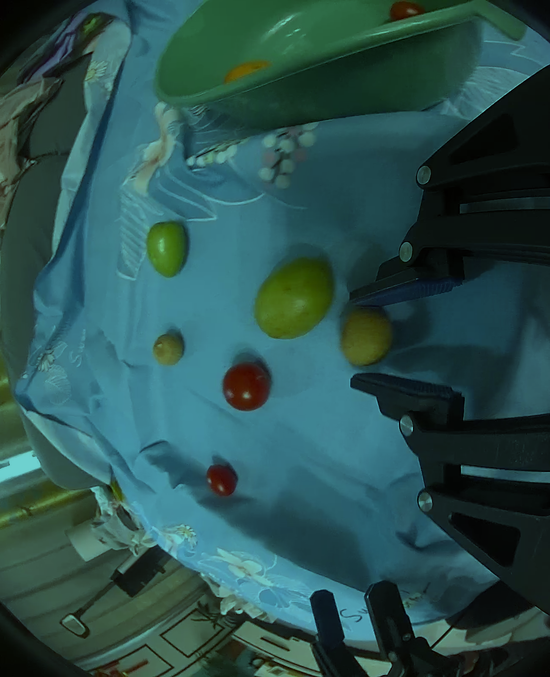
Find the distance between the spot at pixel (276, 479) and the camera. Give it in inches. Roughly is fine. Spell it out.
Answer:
Seven inches.
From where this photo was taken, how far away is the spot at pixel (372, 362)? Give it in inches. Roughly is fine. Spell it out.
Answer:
Five inches.
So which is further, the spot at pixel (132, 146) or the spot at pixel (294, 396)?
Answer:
The spot at pixel (132, 146).
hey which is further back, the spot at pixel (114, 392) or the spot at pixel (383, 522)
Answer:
The spot at pixel (114, 392).
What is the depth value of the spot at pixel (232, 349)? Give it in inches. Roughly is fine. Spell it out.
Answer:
Seven inches.
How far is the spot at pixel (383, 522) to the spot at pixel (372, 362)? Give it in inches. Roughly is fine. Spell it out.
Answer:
Four inches.
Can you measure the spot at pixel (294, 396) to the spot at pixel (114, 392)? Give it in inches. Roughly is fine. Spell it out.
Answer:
Nine inches.
